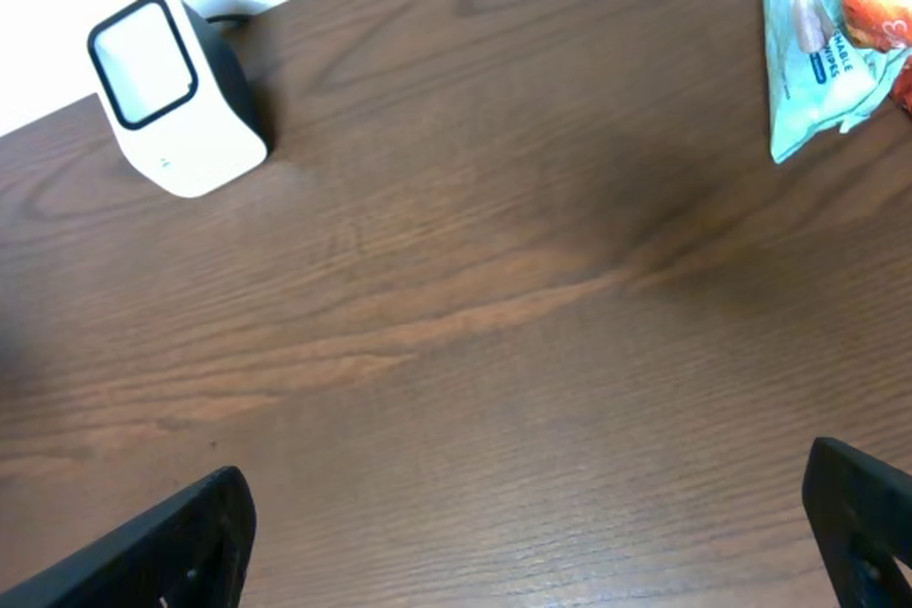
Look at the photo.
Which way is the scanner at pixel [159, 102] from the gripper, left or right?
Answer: Left.
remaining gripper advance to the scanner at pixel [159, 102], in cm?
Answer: 33.1 cm.
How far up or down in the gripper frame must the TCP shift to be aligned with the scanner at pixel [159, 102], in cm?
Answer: Up by 4.1 cm.
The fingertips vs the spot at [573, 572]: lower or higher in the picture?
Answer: Higher.
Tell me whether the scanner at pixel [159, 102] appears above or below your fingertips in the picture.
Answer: Above.
